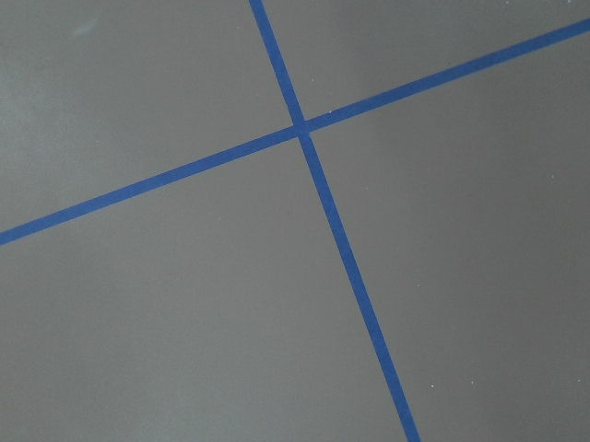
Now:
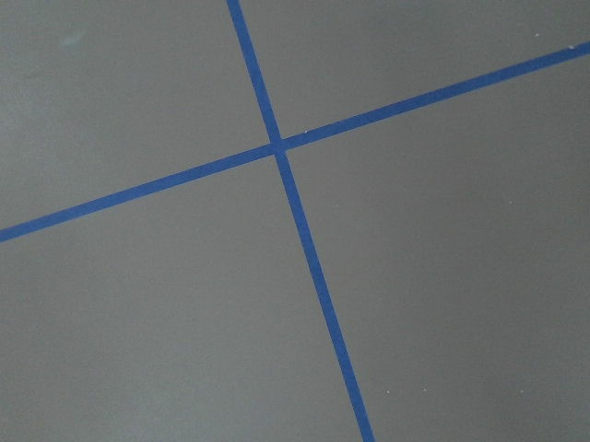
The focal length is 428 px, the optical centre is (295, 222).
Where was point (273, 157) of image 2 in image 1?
[297, 139]
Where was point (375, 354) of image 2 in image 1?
[415, 345]
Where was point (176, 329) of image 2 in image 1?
[201, 326]
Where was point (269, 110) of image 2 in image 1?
[291, 91]
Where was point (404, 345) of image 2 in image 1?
[446, 334]
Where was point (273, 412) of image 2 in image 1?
[308, 413]
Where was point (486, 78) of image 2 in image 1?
[516, 48]
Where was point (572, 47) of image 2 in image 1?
out of view
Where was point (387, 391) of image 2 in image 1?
[430, 385]
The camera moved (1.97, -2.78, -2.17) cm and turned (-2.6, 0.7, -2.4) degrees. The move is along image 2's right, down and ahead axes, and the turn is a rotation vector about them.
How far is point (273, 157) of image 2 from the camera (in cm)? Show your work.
Same point in image 1: (297, 139)
Lens distortion: small
Without the rotation = (297, 139) rotated by (2.6, -0.7, 2.4) degrees = (296, 119)
Parallax in y = 119 − 157 = -38 px
Pixels from centre = 119 − 222 = -103 px
Depth = (focal length × move down − pixels from centre × move ahead) / parallax = (428 × (-2.78) − (-103) × (-2.17)) / (-38) = (-1189.84 − 223.51) / (-38) = -1413.35 / (-38) = 37.2 cm
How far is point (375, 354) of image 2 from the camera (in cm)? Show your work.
Same point in image 1: (415, 345)
Lens distortion: small
Without the rotation = (415, 345) rotated by (2.6, -0.7, 2.4) degrees = (403, 329)
Parallax in x = 403 − 375 = 28 px
Pixels from centre = 403 − 295 = 108 px
Depth = (focal length × move right − pixels from centre × move ahead) / parallax = (428 × 1.97 − 108 × (-2.17)) / 28 = (843.16 − (-234.36)) / 28 = 1077.52 / 28 = 38.5 cm
